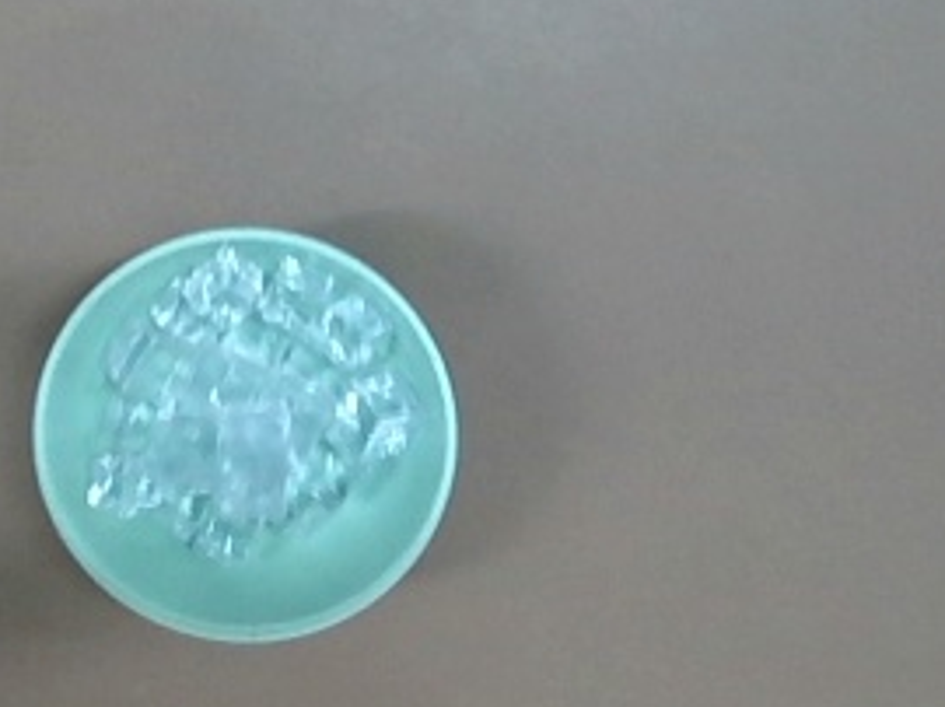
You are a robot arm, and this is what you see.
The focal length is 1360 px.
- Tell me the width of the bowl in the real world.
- 5.4 inches
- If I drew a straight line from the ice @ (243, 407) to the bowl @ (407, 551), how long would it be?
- 2.9 inches
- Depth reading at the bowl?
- 17.3 inches
